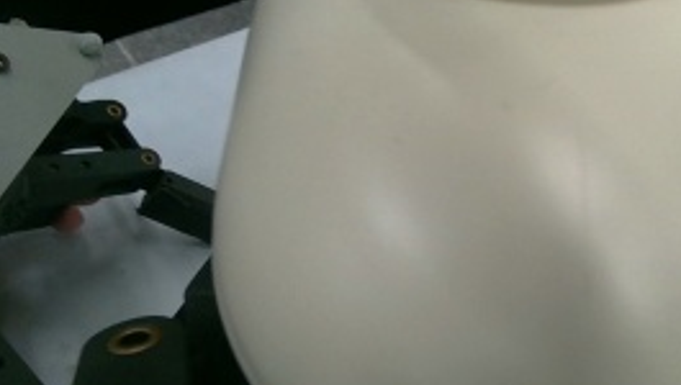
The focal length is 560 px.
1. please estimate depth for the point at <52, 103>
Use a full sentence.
From the lens, the point at <52, 103> is about 14.9 centimetres away.
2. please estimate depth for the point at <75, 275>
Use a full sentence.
From the lens, the point at <75, 275> is about 24.9 centimetres away.
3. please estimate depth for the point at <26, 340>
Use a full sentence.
From the lens, the point at <26, 340> is about 23.2 centimetres away.
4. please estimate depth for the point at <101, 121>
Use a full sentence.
From the lens, the point at <101, 121> is about 22.0 centimetres away.
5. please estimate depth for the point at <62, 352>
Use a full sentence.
From the lens, the point at <62, 352> is about 22.8 centimetres away.
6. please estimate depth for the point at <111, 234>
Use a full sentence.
From the lens, the point at <111, 234> is about 26.0 centimetres away.
